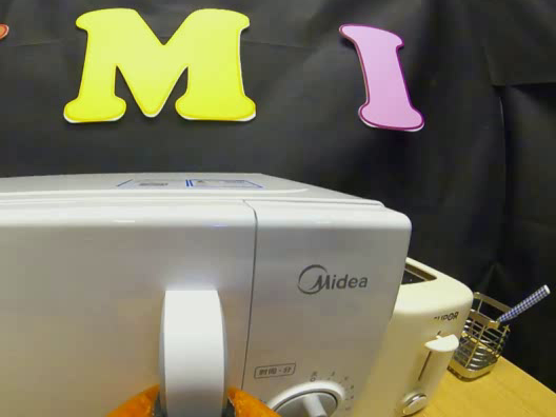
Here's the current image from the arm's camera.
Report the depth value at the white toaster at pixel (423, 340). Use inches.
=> 9.1 in.
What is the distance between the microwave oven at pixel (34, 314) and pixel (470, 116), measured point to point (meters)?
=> 0.926 m.
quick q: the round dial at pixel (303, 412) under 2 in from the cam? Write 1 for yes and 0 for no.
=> 0
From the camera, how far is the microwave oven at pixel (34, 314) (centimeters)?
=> 9.1 cm.
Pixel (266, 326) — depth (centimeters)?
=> 12.1 cm.
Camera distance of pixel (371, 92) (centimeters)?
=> 65.0 cm.
